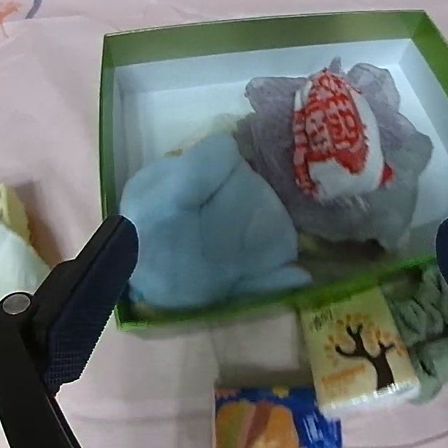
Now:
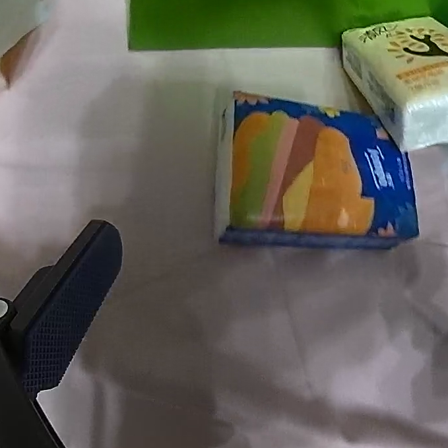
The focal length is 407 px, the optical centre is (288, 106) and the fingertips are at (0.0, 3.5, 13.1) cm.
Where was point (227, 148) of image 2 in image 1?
[213, 421]
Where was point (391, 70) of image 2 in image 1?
[320, 372]
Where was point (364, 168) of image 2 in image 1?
[302, 430]
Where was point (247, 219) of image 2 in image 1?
out of view
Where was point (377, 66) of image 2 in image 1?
[314, 362]
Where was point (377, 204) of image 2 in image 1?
out of view
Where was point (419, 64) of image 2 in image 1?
[340, 368]
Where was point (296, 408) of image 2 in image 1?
out of view
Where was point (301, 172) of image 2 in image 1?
[256, 440]
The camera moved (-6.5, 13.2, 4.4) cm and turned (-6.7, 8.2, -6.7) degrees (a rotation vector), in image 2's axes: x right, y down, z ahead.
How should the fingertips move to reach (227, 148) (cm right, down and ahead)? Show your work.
Match in image 1: (213, 421)
Lens distortion: too large to triangulate
Estimated depth ≈ 13.9 cm
Right of the camera = (x - centre x) * depth / focal length = (227 - 288) * 13.9 / 407 = -2.1 cm
Down from the camera = (y - centre y) * depth / focal length = (148 - 106) * 13.9 / 407 = 1.4 cm
From the fingertips = (right, down, depth) - fingertips = (-2.1, 1.4, 13.9) - (0.0, 3.5, 13.1) = (-2.1, -2.1, 0.8) cm
Between the fingers? maybe
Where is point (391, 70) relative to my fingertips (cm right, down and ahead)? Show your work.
Match in image 1: (320, 372)
Lens distortion: too large to triangulate
Estimated depth ≈ 15.2 cm
Right of the camera = (x - centre x) * depth / focal length = (391 - 288) * 15.2 / 407 = 3.8 cm
Down from the camera = (y - centre y) * depth / focal length = (70 - 106) * 15.2 / 407 = -1.3 cm
From the fingertips = (right, down, depth) - fingertips = (3.8, -1.3, 15.2) - (0.0, 3.5, 13.1) = (3.8, -4.8, 2.1) cm
Between the fingers? no
